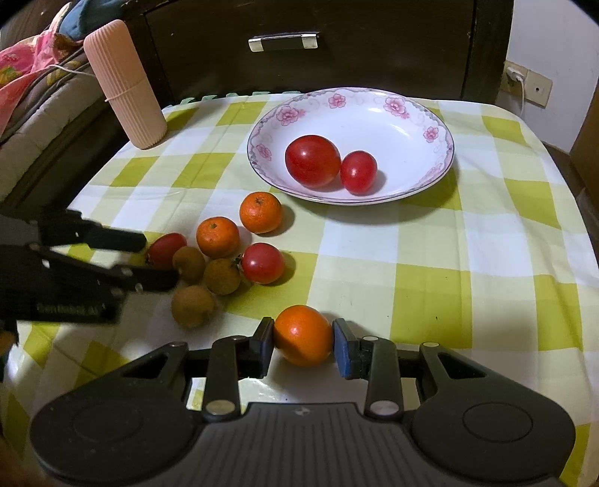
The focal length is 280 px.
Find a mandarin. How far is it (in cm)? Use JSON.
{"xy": [303, 335], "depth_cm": 12.8}
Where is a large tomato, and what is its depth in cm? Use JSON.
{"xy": [312, 160], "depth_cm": 20.0}
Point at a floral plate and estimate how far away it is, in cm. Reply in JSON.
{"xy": [373, 108], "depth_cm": 26.7}
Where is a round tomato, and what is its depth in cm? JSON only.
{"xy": [262, 263], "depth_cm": 18.1}
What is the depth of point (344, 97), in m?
0.27
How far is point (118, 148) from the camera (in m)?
0.37
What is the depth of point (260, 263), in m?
0.18
